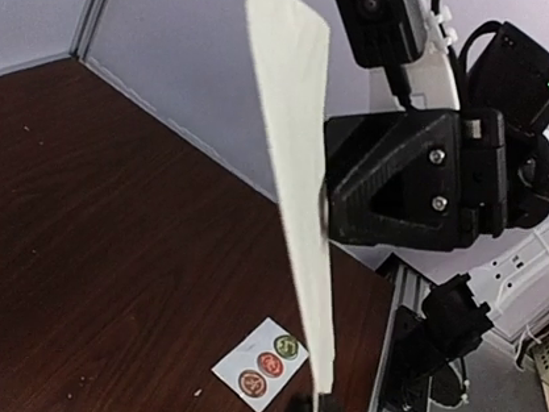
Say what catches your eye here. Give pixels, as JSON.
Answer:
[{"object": "sheet", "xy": [296, 117]}]

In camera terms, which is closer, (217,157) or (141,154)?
(141,154)

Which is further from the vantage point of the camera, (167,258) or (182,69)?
(182,69)

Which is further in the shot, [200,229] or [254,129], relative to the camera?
[254,129]

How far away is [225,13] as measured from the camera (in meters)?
0.675

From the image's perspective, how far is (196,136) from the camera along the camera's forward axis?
0.790 meters

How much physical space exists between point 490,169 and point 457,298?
0.342 m

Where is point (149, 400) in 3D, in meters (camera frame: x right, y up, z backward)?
(-0.117, -0.180, -0.375)

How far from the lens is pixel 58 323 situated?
0.384 m

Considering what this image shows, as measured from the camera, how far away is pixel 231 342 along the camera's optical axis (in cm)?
47.1

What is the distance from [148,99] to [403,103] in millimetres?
665

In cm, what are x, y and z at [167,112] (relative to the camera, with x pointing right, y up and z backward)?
(-19.8, 17.0, -79.2)

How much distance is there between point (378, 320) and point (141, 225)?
355mm

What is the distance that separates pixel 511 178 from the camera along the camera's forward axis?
0.914 ft

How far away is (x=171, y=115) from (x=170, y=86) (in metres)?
0.054

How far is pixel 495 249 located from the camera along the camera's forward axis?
2.270ft

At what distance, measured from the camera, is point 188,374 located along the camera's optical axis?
416 mm

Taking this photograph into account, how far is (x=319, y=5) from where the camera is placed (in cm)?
61.9
